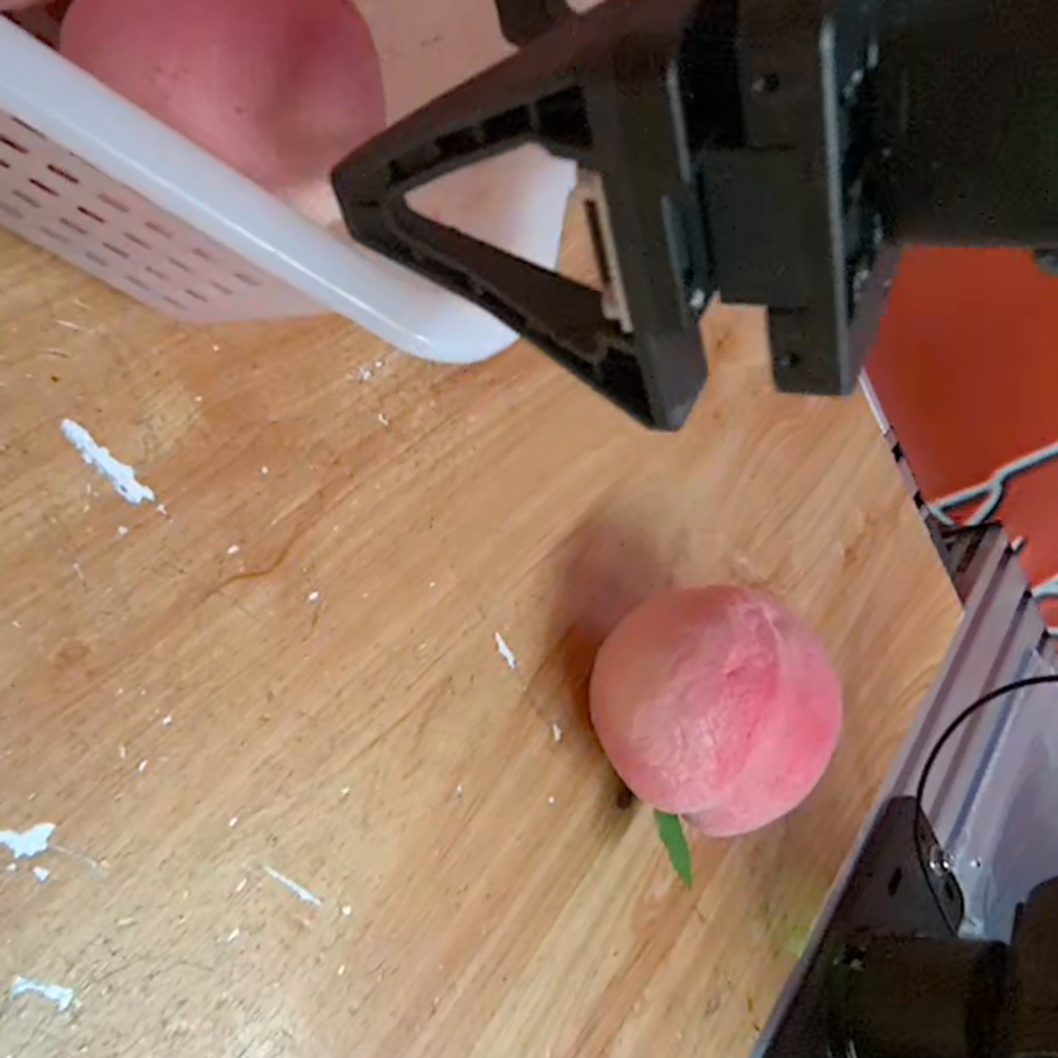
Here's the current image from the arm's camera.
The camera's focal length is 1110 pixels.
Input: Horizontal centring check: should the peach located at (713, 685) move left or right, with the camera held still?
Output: Left
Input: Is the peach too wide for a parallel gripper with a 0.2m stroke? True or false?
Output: False
